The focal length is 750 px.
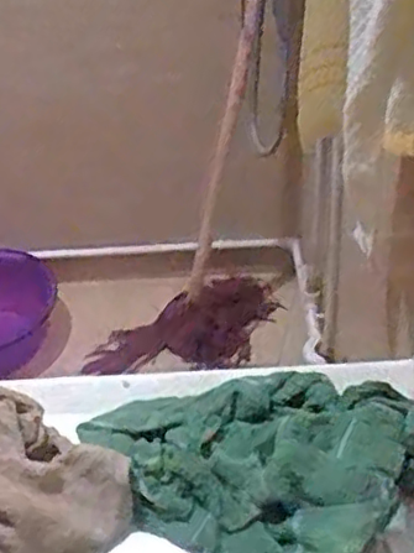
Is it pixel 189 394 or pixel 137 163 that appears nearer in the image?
pixel 189 394

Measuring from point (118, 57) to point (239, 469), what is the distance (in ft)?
4.354

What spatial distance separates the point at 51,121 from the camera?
5.942 feet

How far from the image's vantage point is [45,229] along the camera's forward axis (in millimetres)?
1959

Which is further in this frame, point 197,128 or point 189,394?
point 197,128

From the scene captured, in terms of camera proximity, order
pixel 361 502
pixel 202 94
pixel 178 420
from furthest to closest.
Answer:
1. pixel 202 94
2. pixel 178 420
3. pixel 361 502

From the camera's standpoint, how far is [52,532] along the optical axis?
1.567 feet

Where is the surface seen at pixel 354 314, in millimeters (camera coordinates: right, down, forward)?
(246, 63, 1284)

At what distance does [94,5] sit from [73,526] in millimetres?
1373

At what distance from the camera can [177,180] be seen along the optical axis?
176.4 cm

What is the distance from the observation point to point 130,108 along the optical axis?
5.636 ft

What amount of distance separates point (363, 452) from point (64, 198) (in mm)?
1536

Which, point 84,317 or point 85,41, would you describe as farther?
point 84,317

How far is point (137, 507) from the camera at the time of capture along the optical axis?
51.2 cm

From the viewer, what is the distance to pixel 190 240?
182.0 centimetres

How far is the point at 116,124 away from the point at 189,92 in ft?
0.754

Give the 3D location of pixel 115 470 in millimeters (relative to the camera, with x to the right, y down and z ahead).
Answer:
(-61, 129, 509)

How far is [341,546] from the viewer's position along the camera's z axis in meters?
0.463

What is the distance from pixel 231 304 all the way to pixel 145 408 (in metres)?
1.451

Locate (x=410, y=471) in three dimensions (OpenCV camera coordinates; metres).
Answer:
(0.129, 0.123, 0.497)

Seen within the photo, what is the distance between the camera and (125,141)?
178.0 cm

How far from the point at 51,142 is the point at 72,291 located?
15.83 inches

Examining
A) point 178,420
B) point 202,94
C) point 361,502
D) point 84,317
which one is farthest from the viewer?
point 84,317
